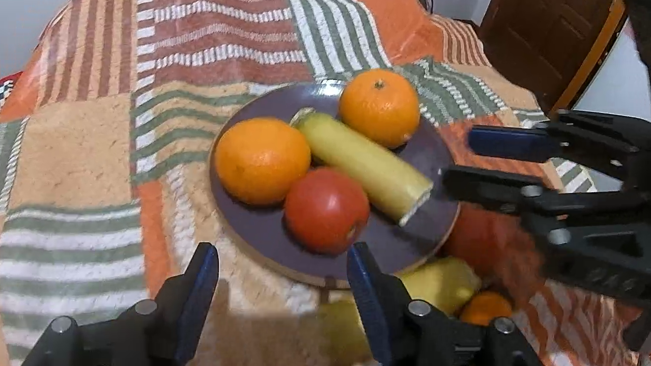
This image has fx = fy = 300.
<question>In the wrist camera image, does the patchwork striped cloth at pixel (71, 207) need to be moved right or left to be at the dark purple plate at pixel (399, 249)? Return JSON.</question>
<answer>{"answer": "right"}</answer>
<question>For the patchwork striped cloth at pixel (71, 207), the stationary target, which direction must the tomato at pixel (325, 207) be moved horizontally in the image? Return JSON.</question>
<answer>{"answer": "left"}</answer>
<question>I need to know whether the tomato at pixel (325, 207) is too wide for fingers that open to 2 cm. Is it? Return JSON.</question>
<answer>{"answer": true}</answer>
